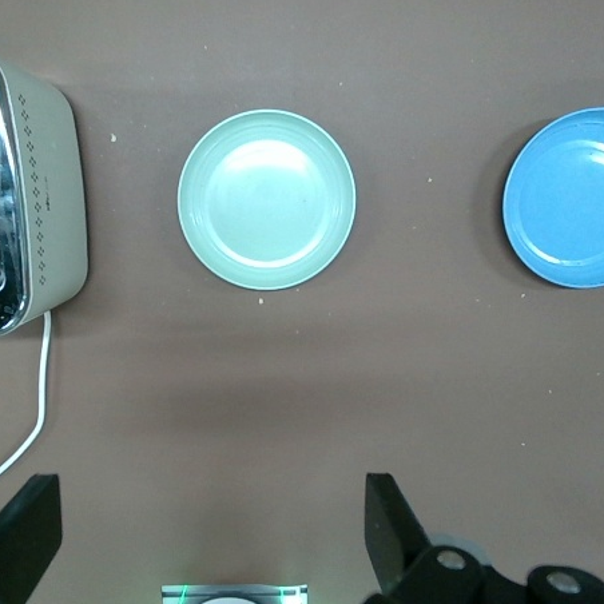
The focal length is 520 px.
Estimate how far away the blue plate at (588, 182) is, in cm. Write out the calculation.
Real size ≈ 19.5 cm
Edges: (587, 110), (587, 286)
Size in pixels = 286 - 110 = 176 px
Depth = focal length × real size / size in pixels = 520 × 19.5 / 176 = 57.6 cm
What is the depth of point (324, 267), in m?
0.591
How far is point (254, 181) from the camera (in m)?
0.590
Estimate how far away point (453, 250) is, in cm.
60.5
